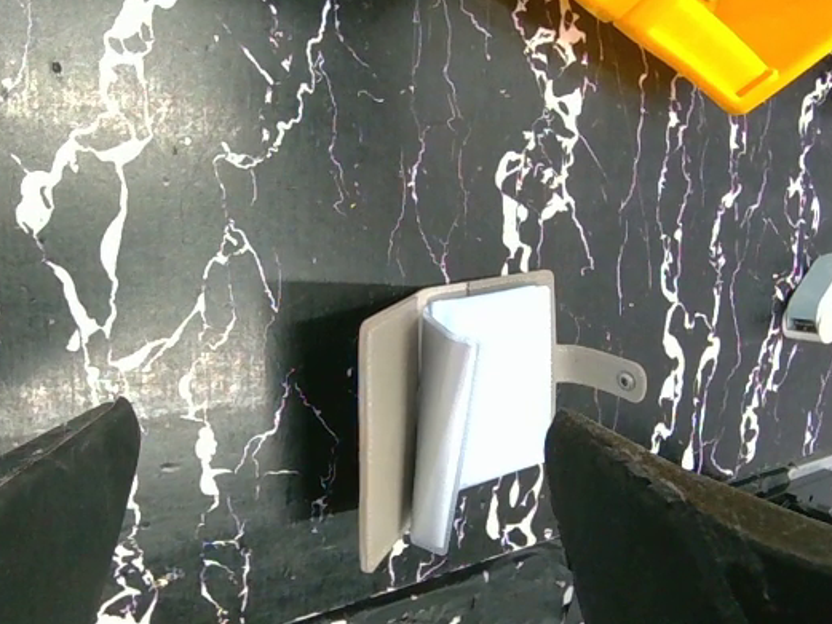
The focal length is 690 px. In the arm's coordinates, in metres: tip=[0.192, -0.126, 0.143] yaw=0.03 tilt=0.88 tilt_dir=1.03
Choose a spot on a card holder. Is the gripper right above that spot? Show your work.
Card holder: at (465, 410)
Where the gripper would land: (149, 328)
Error right in the image ≈ 0.104 m
Error up in the image ≈ -0.034 m
Image right, in the arm's axes = (cos(yaw), sin(yaw)) = (cos(0.03), sin(0.03)) = (1.000, 0.030)
Image up, in the arm's axes = (-sin(yaw), cos(yaw)) = (-0.030, 1.000)
Move = error right · image right + error up · image up = 0.104 · (1.000, 0.030) + (-0.034) · (-0.030, 1.000) = (0.105, -0.031) m
Target = tip + move = (0.192, -0.126) + (0.105, -0.031) = (0.297, -0.157) m
Length of the move = √(0.105² + (-0.031)²) = 0.109 m
Lined up (within 0.02 m)? 0.109 ≥ 0.02, so no
